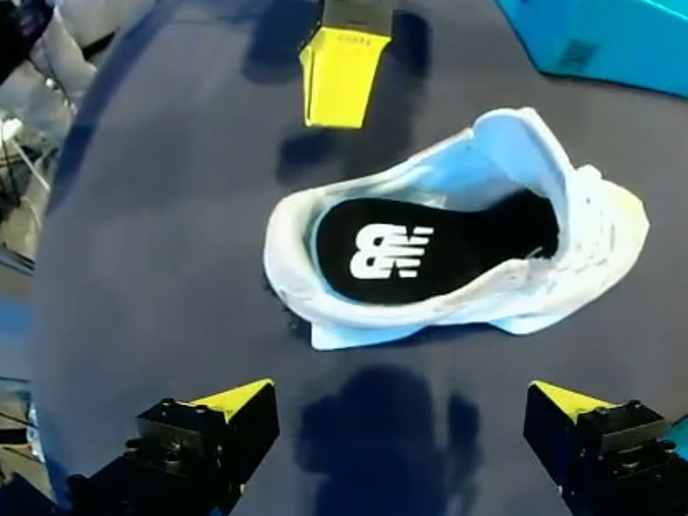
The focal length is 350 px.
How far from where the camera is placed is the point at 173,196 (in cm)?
31.1

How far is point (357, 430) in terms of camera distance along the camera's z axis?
23.5 centimetres

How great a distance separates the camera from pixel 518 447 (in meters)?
0.215

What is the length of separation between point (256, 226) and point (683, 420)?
445 mm

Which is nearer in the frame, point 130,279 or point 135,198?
point 130,279

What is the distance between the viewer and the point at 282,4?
0.394 m

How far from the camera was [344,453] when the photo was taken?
23.1 cm

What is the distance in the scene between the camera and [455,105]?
1.011 ft

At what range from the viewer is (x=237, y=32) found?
0.382m

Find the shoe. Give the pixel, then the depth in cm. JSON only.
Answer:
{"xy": [595, 226], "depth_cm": 17.8}

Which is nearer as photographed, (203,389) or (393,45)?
(203,389)

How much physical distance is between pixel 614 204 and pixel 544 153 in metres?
0.132

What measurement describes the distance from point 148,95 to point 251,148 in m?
0.206

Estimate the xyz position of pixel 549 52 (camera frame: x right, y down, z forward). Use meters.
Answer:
(0.216, -0.233, 0.288)

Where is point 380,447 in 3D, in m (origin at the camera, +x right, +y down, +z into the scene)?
(0.022, 0.139, 0.229)

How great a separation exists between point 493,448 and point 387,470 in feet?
0.269

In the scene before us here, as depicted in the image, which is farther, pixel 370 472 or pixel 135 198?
pixel 135 198

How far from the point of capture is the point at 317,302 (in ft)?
0.573

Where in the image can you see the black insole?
(397, 253)
